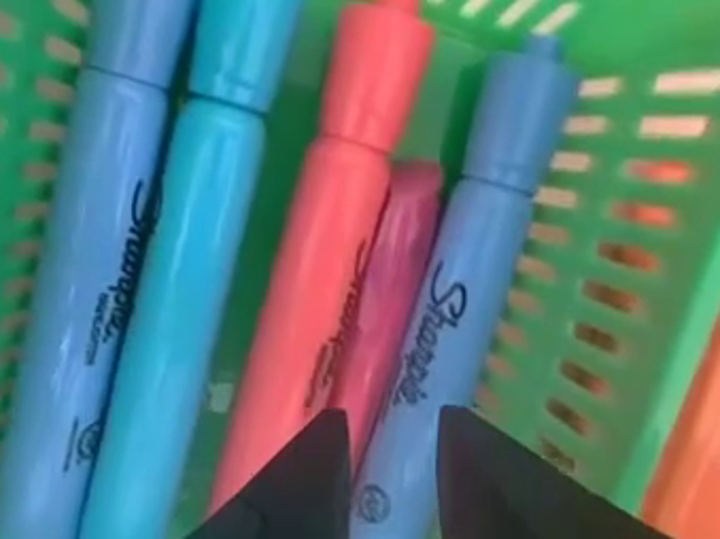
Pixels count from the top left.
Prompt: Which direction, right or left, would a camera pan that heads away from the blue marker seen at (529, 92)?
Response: left

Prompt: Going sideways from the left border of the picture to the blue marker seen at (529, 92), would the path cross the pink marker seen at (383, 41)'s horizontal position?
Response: yes

